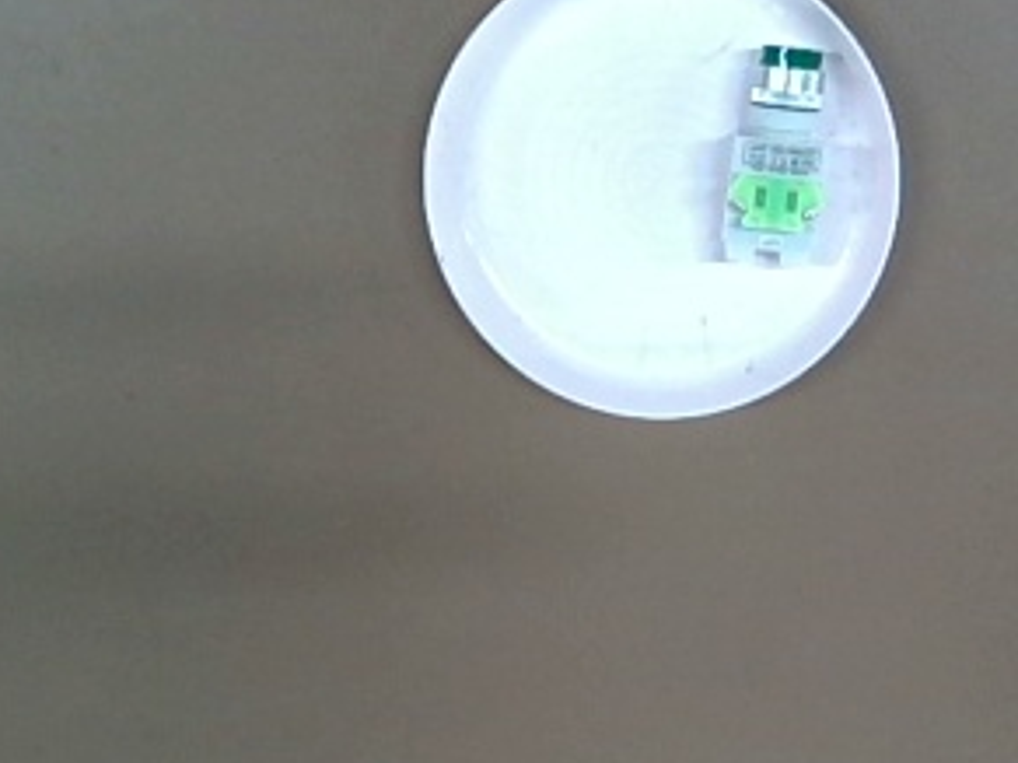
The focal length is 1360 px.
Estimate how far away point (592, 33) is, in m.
0.53
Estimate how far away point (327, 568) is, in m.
0.58
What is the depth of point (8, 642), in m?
0.59
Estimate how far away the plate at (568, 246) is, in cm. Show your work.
Physical size ≈ 18.7 cm
Opposite edges: (425, 182), (900, 182)
Apparent size = 900 - 425 = 475 px
Distance from the camera = focal length × physical size / apparent size = 1360 × 18.7 / 475 = 53.5 cm
